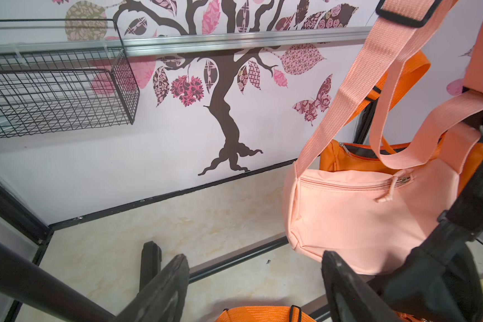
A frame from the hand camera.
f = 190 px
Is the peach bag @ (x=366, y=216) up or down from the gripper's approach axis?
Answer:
down
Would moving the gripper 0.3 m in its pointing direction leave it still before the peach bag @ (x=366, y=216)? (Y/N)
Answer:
N
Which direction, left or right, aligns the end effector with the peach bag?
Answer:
right
